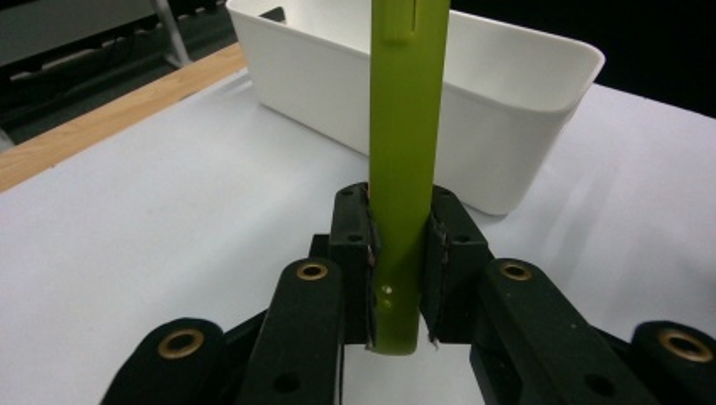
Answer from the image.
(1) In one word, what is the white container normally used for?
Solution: Storage
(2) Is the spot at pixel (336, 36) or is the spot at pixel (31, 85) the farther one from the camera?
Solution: the spot at pixel (31, 85)
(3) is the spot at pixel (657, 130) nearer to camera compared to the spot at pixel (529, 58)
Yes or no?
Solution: no
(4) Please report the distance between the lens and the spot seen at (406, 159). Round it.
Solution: about 8 centimeters
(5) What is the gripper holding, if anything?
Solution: A long green object
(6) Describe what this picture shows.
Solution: A black robotic gripper holds a long green object upright over a white surface, with an open white container behind it.
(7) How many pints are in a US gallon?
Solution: Eight pints
